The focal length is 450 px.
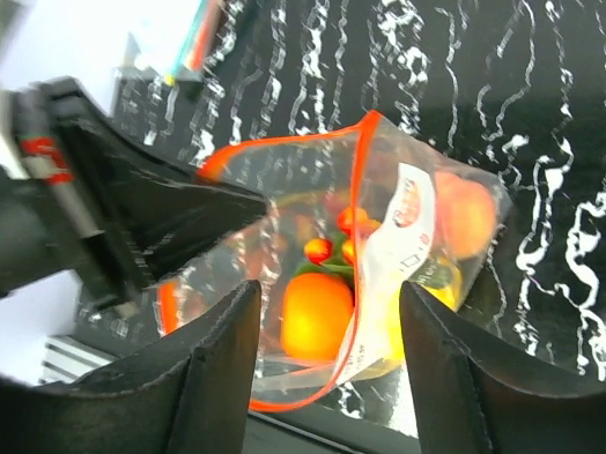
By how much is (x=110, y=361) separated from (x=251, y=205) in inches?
21.11

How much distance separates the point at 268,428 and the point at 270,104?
15.40 inches

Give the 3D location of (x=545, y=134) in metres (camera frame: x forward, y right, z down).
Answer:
(0.394, 0.219, -0.084)

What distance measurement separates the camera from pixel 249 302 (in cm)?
13.2

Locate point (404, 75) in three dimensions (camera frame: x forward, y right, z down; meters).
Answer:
(0.483, 0.109, -0.163)

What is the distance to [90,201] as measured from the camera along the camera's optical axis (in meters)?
0.20

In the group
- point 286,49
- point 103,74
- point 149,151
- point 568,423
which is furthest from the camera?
point 103,74

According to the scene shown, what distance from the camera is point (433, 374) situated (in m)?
0.10

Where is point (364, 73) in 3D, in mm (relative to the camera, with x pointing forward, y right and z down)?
(511, 70, -174)

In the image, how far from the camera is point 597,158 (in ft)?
1.21

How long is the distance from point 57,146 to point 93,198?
0.089 ft

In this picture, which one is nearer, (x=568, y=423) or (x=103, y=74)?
(x=568, y=423)

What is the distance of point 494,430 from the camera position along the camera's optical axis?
63 mm

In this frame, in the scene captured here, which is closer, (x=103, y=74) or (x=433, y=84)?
(x=433, y=84)

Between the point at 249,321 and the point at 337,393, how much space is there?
375mm

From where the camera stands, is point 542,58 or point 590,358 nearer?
point 590,358

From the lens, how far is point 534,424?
0.05 meters

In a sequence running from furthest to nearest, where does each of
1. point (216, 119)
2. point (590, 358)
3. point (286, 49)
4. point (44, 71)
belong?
1. point (44, 71)
2. point (216, 119)
3. point (286, 49)
4. point (590, 358)

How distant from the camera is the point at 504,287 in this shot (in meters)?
0.39

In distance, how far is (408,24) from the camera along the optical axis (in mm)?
489

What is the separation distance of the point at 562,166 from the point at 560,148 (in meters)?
0.02

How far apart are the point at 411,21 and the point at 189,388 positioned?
0.50 meters

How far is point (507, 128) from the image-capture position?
0.41 m
